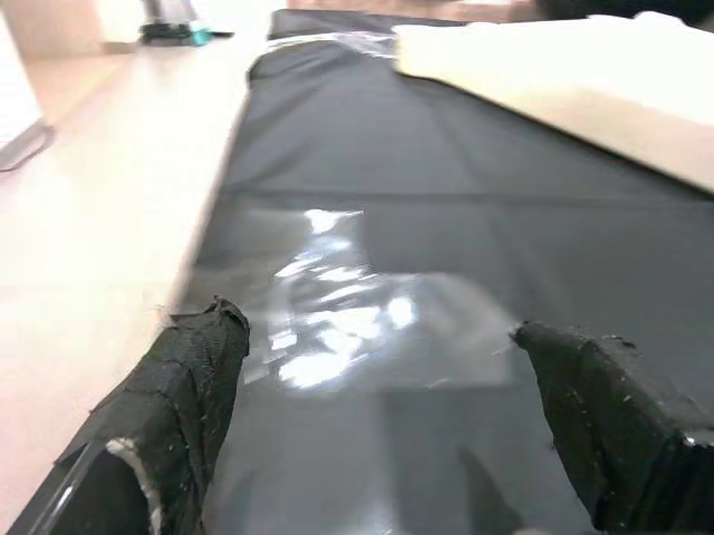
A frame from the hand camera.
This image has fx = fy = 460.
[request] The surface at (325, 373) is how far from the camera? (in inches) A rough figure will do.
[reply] 6 in
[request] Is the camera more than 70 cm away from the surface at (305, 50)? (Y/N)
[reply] N
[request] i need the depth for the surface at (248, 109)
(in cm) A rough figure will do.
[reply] 34 cm
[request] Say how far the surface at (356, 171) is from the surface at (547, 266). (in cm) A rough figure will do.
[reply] 12 cm
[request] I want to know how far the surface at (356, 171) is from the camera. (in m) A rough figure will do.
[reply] 0.27 m
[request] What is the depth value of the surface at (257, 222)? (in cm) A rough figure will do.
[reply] 23 cm
